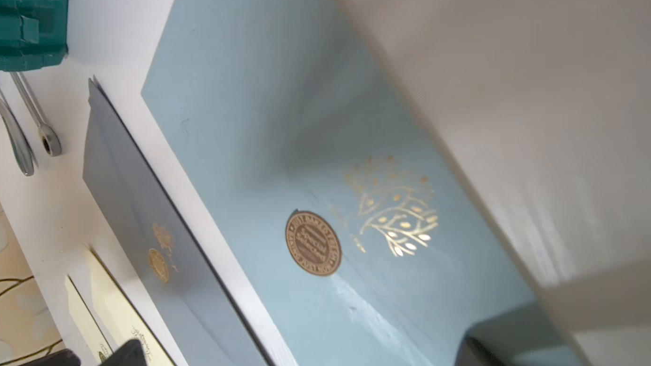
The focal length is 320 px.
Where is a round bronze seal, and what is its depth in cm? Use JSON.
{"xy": [312, 241], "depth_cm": 12.9}
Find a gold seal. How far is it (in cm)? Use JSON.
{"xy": [158, 263], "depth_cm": 23.2}
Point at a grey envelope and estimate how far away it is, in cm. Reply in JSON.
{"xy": [215, 341], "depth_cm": 21.0}
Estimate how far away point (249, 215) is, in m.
0.149
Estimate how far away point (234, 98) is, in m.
0.133
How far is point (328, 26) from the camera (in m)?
0.099
